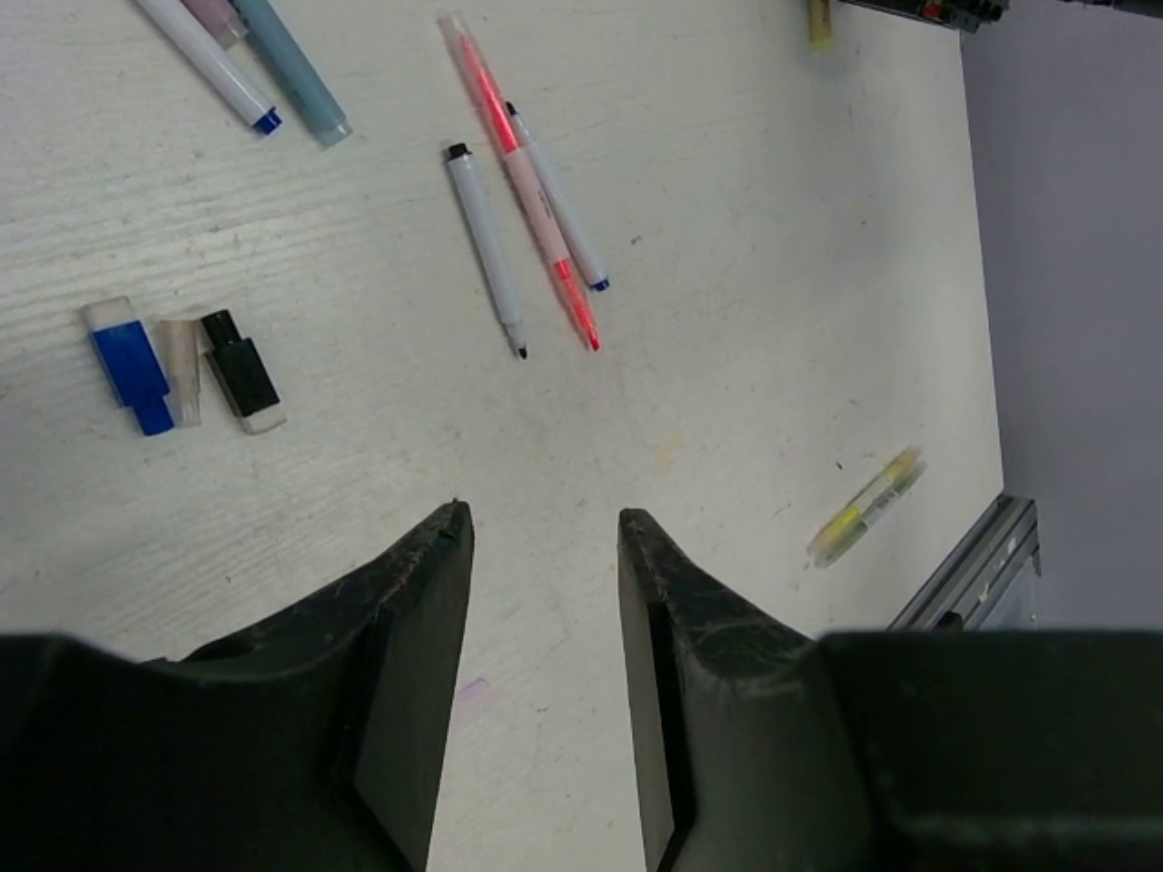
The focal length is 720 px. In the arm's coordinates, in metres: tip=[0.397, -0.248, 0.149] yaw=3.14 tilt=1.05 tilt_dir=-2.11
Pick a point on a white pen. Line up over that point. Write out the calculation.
White pen: pixel (469, 191)
Going straight down, the gripper lands at: (300, 478)
Gap right in the image: about 0.063 m
Gap up in the image: about 0.109 m
Image right, in the arm's axes = (cos(yaw), sin(yaw)) = (cos(3.14), sin(3.14)) = (-1.000, 0.002)
Image up, in the arm's axes = (-sin(yaw), cos(yaw)) = (-0.002, -1.000)
Move = gap right * image right + gap up * image up = 0.063 * (-1.000, 0.002) + 0.109 * (-0.002, -1.000) = (-0.063, -0.109) m
New position = tip + move = (0.397, -0.248) + (-0.063, -0.109) = (0.334, -0.357) m
Length of the move = sqrt((-0.063)^2 + (-0.109)^2) = 0.126 m
Lined up already (within 0.02 m)? 0.126 >= 0.02, so no
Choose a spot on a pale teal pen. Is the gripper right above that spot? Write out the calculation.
Pale teal pen: pixel (273, 40)
Going straight down, the gripper lands at: (300, 478)
Gap right in the image: about -0.012 m
Gap up in the image: about 0.141 m
Image right, in the arm's axes = (cos(yaw), sin(yaw)) = (cos(3.14), sin(3.14)) = (-1.000, 0.002)
Image up, in the arm's axes = (-sin(yaw), cos(yaw)) = (-0.002, -1.000)
Move = gap right * image right + gap up * image up = -0.012 * (-1.000, 0.002) + 0.141 * (-0.002, -1.000) = (0.012, -0.141) m
New position = tip + move = (0.397, -0.248) + (0.012, -0.141) = (0.409, -0.389) m
Length of the move = sqrt(0.012^2 + (-0.141)^2) = 0.142 m
Lined up (within 0.02 m)? 0.142 >= 0.02, so no
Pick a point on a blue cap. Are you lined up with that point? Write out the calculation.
Blue cap: pixel (268, 122)
Going straight down, the gripper lands at: (300, 478)
Gap right in the image: about -0.013 m
Gap up in the image: about 0.117 m
Image right, in the arm's axes = (cos(yaw), sin(yaw)) = (cos(3.14), sin(3.14)) = (-1.000, 0.002)
Image up, in the arm's axes = (-sin(yaw), cos(yaw)) = (-0.002, -1.000)
Move = gap right * image right + gap up * image up = -0.013 * (-1.000, 0.002) + 0.117 * (-0.002, -1.000) = (0.013, -0.117) m
New position = tip + move = (0.397, -0.248) + (0.013, -0.117) = (0.410, -0.365) m
Length of the move = sqrt(0.013^2 + (-0.117)^2) = 0.118 m
Lined up (within 0.02 m)? 0.118 >= 0.02, so no
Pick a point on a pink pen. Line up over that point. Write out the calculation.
Pink pen: pixel (478, 77)
Going straight down, the gripper lands at: (300, 478)
Gap right in the image: about 0.067 m
Gap up in the image: about 0.155 m
Image right, in the arm's axes = (cos(yaw), sin(yaw)) = (cos(3.14), sin(3.14)) = (-1.000, 0.002)
Image up, in the arm's axes = (-sin(yaw), cos(yaw)) = (-0.002, -1.000)
Move = gap right * image right + gap up * image up = 0.067 * (-1.000, 0.002) + 0.155 * (-0.002, -1.000) = (-0.067, -0.155) m
New position = tip + move = (0.397, -0.248) + (-0.067, -0.155) = (0.330, -0.403) m
Length of the move = sqrt((-0.067)^2 + (-0.155)^2) = 0.169 m
Lined up already (within 0.02 m)? 0.169 >= 0.02, so no
